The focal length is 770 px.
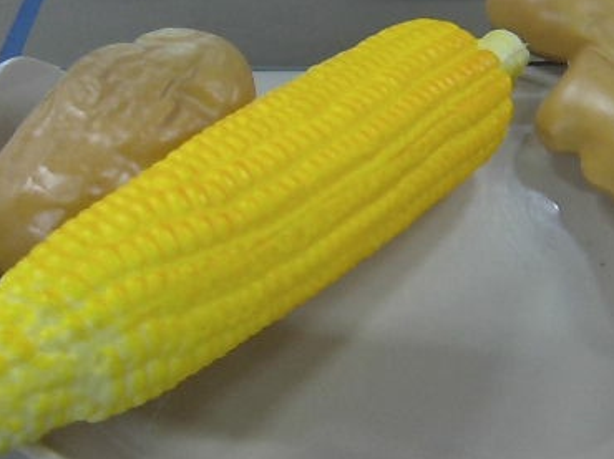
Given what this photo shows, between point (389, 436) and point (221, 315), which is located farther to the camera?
point (389, 436)

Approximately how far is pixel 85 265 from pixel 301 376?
76 millimetres

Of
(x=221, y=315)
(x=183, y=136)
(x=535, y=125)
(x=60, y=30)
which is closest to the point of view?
(x=221, y=315)

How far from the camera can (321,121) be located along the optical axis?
19.8 cm

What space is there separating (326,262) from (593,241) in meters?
0.090

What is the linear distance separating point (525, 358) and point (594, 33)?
0.101m

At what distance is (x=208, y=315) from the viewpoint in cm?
17.5

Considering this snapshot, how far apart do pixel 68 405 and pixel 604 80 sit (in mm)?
175

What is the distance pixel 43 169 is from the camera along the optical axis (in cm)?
19.6

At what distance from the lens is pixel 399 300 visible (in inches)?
8.93

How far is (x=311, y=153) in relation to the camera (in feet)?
0.631

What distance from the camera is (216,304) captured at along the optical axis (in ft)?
0.577

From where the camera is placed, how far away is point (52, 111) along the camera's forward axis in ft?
0.674

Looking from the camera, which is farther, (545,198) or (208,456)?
(545,198)

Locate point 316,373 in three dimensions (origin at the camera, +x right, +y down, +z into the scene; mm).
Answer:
(3, 40, 218)

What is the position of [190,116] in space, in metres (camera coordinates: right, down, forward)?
(-0.031, -0.030, 0.206)

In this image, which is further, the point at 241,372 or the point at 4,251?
the point at 241,372

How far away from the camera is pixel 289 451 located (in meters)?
0.206

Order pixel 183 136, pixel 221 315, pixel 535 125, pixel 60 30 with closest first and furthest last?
pixel 221 315
pixel 183 136
pixel 535 125
pixel 60 30

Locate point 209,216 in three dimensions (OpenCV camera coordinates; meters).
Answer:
(-0.022, -0.003, 0.176)

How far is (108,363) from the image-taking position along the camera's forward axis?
16.5 centimetres

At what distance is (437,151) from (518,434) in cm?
8.0

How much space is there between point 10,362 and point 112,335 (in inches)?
0.79
